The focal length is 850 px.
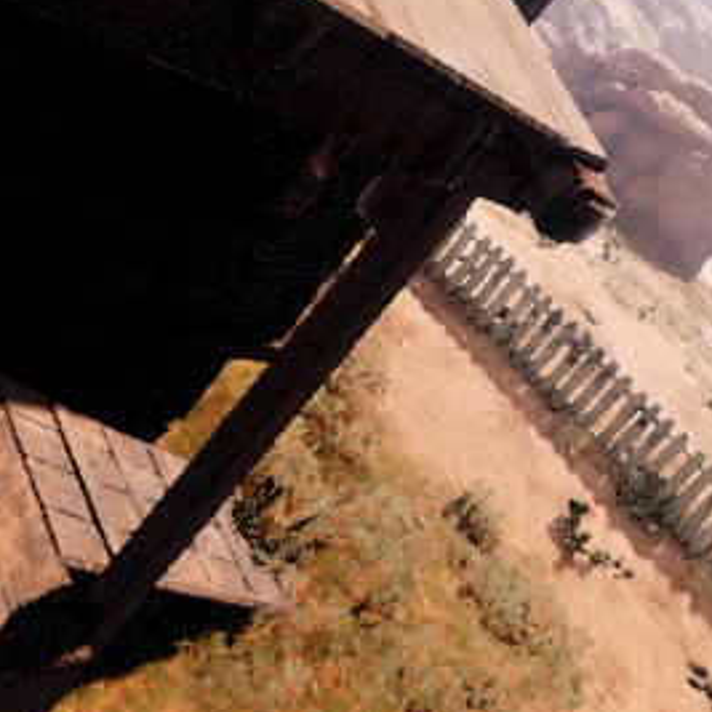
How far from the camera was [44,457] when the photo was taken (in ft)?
14.3

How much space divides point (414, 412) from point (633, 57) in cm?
2415

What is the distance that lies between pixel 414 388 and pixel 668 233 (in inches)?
780

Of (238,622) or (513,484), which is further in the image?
(513,484)

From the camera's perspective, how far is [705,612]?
9.20 m

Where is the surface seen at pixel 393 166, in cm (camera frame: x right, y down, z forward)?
(14, -67, 295)

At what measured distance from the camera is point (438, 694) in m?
5.94

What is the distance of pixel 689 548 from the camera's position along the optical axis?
1013cm

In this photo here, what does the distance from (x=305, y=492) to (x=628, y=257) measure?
18.7m

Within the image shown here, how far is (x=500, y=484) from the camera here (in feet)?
28.4

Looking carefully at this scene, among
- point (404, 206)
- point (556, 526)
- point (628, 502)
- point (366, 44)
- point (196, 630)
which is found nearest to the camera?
point (366, 44)

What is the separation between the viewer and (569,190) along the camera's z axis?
2249 millimetres

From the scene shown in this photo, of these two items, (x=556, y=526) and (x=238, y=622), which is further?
(x=556, y=526)

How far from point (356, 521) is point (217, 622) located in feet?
4.98

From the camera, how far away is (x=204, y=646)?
5.15 metres

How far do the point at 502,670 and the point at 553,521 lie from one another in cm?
253

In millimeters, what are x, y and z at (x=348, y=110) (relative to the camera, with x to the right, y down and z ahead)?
(-10, -583, 1996)

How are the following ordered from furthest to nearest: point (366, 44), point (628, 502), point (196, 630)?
point (628, 502) → point (196, 630) → point (366, 44)

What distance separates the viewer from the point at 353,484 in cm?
722

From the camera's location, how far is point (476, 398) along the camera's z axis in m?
9.89

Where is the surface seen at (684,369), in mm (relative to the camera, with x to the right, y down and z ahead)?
(6414, 259, 15884)

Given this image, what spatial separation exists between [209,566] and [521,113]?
12.4 feet
